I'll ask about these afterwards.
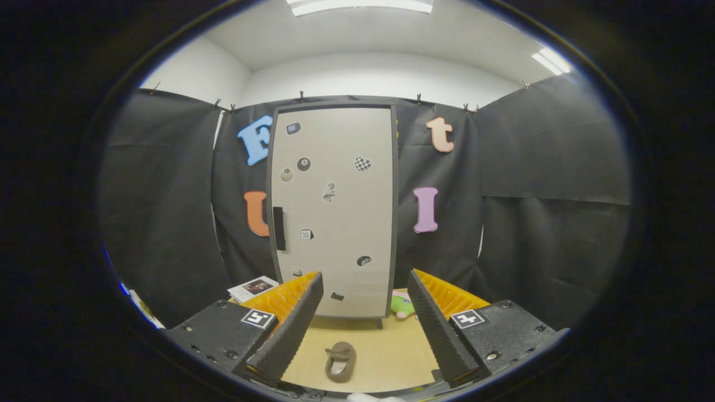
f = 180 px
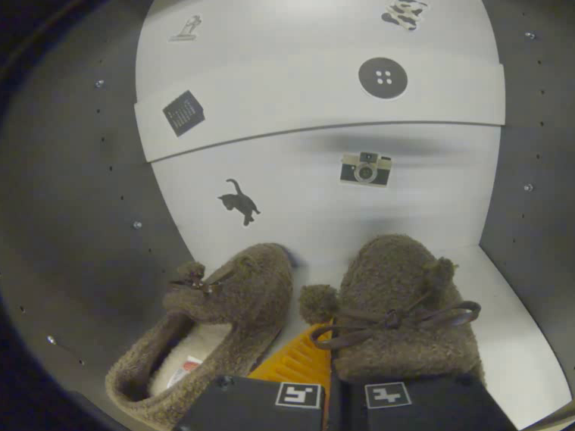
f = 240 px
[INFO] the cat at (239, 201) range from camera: 22.8 cm
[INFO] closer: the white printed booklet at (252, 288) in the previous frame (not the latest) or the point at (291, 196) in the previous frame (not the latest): The point at (291, 196) in the previous frame (not the latest)
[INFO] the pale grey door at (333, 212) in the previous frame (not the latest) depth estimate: 48.0 cm
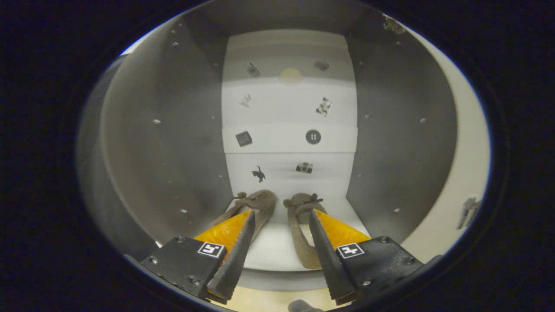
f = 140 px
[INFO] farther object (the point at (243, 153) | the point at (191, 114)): The point at (243, 153)
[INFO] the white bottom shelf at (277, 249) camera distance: 20.5 cm
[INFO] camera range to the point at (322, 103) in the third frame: 28.6 cm
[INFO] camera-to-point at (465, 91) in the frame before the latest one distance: 12.7 cm
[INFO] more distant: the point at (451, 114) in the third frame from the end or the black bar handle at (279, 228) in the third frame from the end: The point at (451, 114) in the third frame from the end
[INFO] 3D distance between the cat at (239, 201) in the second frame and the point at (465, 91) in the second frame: 22.6 cm
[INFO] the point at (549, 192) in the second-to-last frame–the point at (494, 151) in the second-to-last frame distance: 7.8 cm
